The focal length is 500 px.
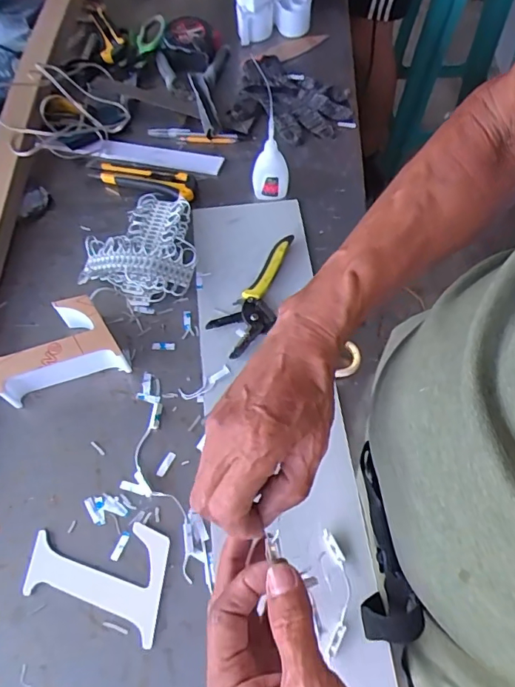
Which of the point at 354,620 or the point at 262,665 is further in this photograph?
the point at 354,620

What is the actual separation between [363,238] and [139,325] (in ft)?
1.012

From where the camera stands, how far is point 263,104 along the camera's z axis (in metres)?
0.735

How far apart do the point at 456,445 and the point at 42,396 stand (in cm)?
42.6

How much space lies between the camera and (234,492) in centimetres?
27.8

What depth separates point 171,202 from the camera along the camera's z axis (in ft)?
2.059

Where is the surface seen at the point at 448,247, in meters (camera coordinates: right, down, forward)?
(0.141, -0.070, 0.365)

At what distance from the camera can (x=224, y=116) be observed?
2.383 ft

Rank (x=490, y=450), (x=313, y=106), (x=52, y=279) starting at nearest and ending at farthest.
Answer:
1. (x=490, y=450)
2. (x=52, y=279)
3. (x=313, y=106)

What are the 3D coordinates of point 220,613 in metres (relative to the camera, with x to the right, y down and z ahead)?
(-0.021, 0.154, 0.283)

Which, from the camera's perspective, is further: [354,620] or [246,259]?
[246,259]

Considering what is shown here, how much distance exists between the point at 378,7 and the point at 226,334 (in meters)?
1.028

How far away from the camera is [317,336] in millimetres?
316

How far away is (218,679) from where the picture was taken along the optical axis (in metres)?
0.264

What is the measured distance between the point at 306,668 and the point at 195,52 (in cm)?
80.6

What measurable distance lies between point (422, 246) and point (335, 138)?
16.87 inches

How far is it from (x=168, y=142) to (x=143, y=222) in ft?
0.543

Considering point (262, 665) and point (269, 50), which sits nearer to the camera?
point (262, 665)

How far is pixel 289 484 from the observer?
0.305 m

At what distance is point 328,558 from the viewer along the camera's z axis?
0.438 meters

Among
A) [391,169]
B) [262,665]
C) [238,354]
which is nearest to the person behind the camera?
[262,665]

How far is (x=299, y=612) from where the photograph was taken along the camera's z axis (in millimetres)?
270

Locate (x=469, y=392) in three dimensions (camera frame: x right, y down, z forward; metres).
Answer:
(0.107, 0.025, 0.251)
